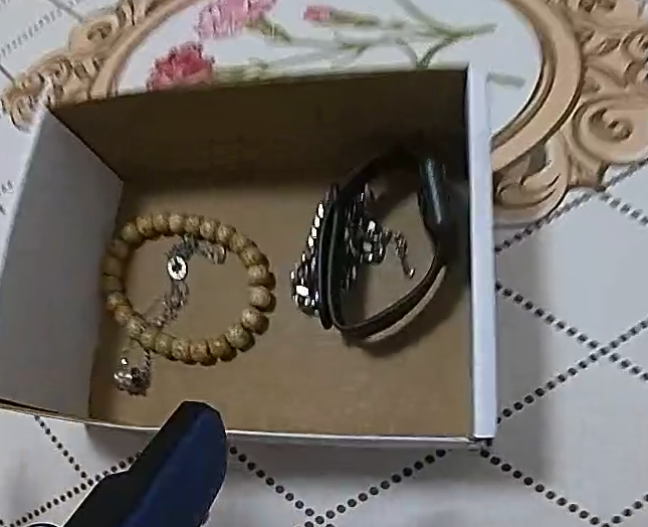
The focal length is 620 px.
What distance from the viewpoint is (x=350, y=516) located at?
0.22m

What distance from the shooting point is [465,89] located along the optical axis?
196mm

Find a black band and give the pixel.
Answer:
(430,203)

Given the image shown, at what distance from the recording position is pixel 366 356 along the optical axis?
23.7 centimetres

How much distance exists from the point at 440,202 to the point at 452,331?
0.05 m

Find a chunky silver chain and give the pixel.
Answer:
(307, 282)

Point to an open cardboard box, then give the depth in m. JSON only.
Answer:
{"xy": [43, 253], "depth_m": 0.235}

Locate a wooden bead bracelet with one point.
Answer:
(239, 329)

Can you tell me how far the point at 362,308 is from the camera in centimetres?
24.1

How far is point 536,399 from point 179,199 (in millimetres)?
177

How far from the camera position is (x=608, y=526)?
0.19 meters

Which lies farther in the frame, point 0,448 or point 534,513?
point 0,448

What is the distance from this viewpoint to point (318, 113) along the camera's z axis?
0.22m

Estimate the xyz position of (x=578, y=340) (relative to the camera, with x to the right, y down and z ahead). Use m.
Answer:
(0.094, 0.030, 0.218)

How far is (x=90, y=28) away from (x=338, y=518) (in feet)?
1.01

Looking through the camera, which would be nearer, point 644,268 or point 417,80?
point 417,80

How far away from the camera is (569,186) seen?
9.41 inches

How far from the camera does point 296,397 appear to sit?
0.782 ft

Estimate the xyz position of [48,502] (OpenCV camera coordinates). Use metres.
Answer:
(-0.133, 0.108, 0.253)

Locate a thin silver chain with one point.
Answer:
(178, 270)

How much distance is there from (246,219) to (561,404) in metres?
0.15

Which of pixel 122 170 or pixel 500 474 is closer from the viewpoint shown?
pixel 500 474
